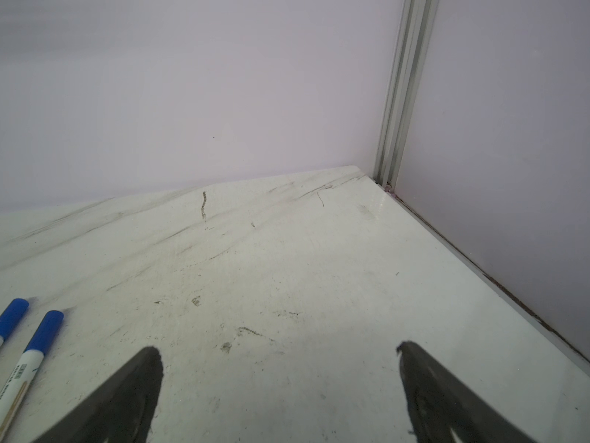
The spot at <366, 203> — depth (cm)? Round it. 37 cm.
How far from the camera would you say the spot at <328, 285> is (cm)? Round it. 25 cm.
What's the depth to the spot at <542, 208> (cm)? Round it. 26 cm.
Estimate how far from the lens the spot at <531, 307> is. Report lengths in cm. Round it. 29 cm.
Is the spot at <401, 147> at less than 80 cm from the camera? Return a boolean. True
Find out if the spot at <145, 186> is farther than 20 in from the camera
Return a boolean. False
